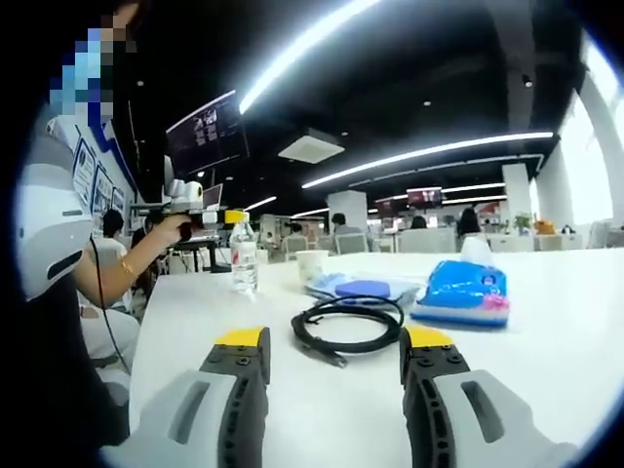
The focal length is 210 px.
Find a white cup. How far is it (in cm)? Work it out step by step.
Pixel: (310, 260)
Edge pixels: (312, 251), (312, 280)
Size in the image = 280 - 251 = 29 px
True size ≈ 6.3 cm
Depth = focal length · true size / size in the image = 210 · 6.3 / 29 = 45.6 cm
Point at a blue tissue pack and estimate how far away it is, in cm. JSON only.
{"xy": [466, 292], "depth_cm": 20.2}
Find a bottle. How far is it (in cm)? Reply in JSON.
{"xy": [244, 246], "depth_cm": 41.2}
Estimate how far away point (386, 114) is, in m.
3.043
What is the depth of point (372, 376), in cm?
14.0
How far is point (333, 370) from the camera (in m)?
0.153
